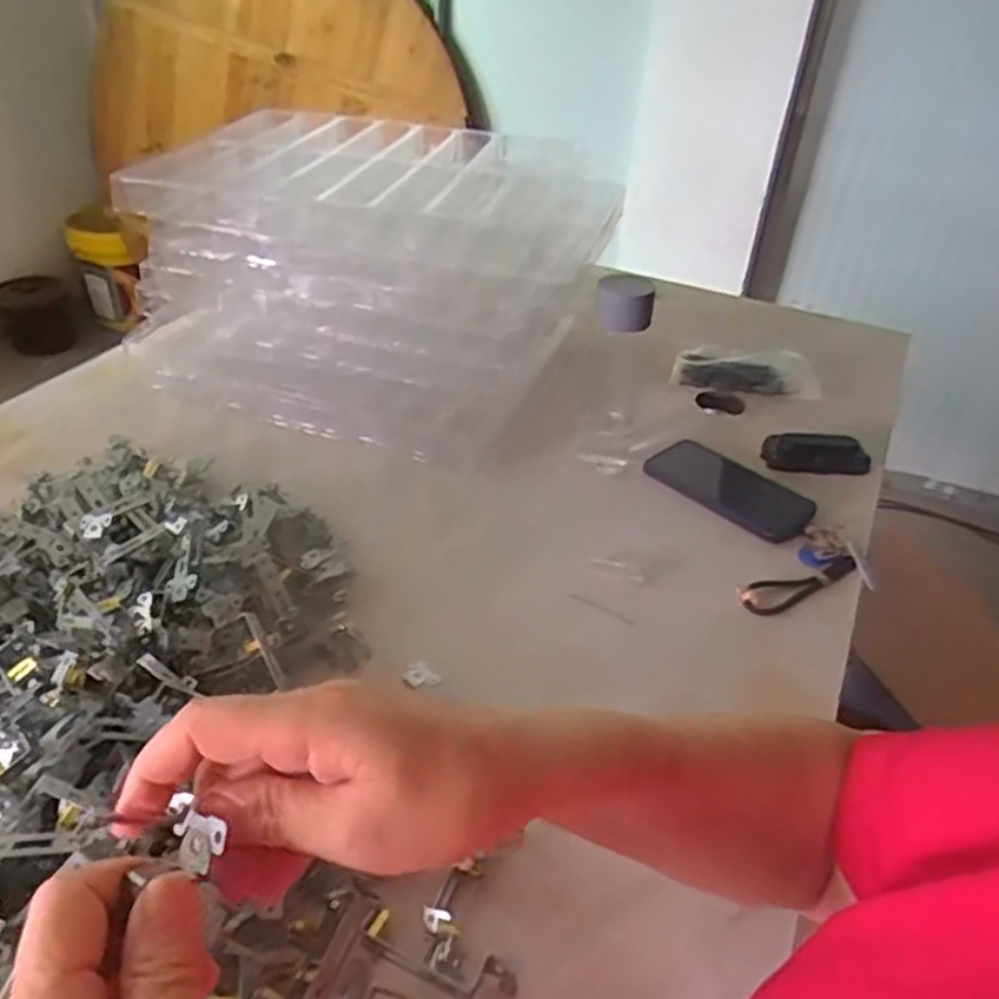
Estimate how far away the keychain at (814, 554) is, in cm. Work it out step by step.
Edges: (736, 592), (863, 556)
True size parallel to the image plane ≈ 11.8 cm
Size in the image = sqrt((863 - 736)^2 + (592 - 556)^2) = 132 px
Focal length ≈ 800 px
Depth = focal length * true size / size in the image = 800 * 11.8 / 132 = 71.5 cm
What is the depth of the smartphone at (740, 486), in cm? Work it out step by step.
Edges: (655, 454), (804, 531)
True size parallel to the image plane ≈ 17.3 cm
Size in the image = sqrt((804 - 655)^2 + (531 - 454)^2) = 168 px
Depth = focal length * true size / size in the image = 800 * 17.3 / 168 = 82.4 cm
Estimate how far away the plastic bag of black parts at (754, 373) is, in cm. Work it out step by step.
Edges: (672, 367), (816, 377)
True size parallel to the image plane ≈ 18.3 cm
Size in the image = sqrt((816 - 672)^2 + (377 - 367)^2) = 144 px
Depth = focal length * true size / size in the image = 800 * 18.3 / 144 = 101.7 cm
